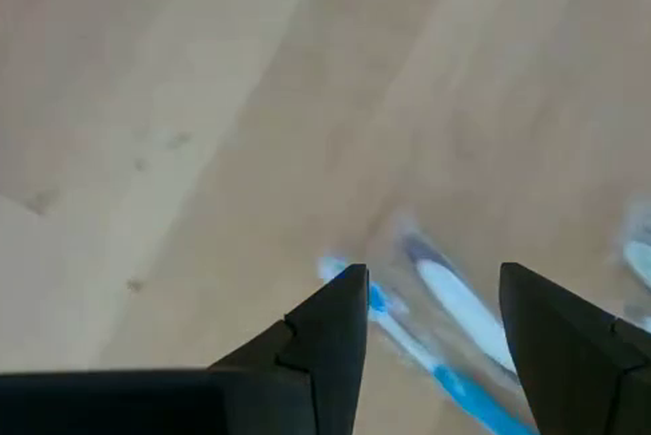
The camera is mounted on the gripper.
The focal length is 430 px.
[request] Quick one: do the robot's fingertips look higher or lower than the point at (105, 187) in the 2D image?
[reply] lower
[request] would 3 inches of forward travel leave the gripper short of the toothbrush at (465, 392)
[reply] no
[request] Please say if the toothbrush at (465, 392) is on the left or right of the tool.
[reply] right
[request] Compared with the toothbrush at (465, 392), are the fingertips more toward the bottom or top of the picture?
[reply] top
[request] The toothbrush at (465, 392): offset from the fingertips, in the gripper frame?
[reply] right 0.9 inches, down 3.4 inches, forward 2.0 inches
